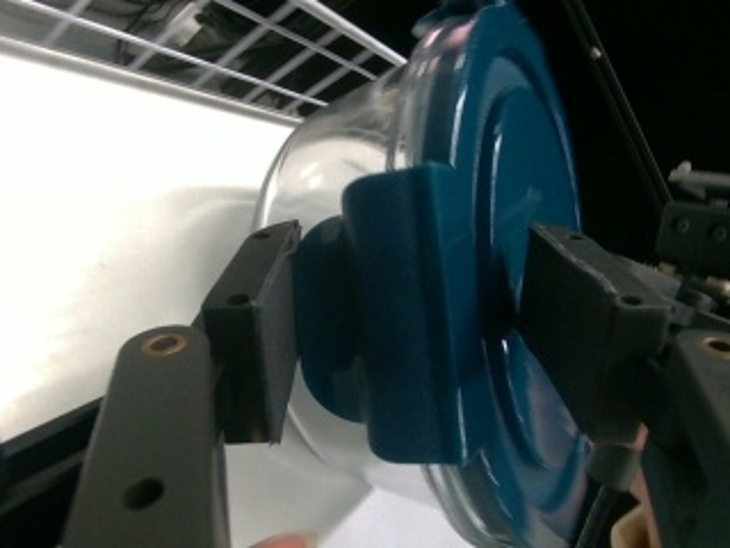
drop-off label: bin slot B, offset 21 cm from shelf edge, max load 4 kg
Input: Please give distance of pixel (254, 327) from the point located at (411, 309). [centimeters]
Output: about 3.2 centimetres
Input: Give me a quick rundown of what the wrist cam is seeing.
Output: Dark gripper jaws are positioned around part of a clear container with a shiny blue lid. A white surface is on the left with a white wire rack above it, and the right side of the background is mostly black. A bit of what looks like skin shows at the bottom edge.
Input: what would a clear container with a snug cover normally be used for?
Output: Storing food
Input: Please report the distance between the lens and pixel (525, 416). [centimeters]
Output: about 13.6 centimetres
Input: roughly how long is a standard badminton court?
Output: About 13.4 m
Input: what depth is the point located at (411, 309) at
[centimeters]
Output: about 9.7 centimetres
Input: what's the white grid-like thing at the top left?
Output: A wire rack or basket
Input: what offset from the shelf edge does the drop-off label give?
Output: 21 cm
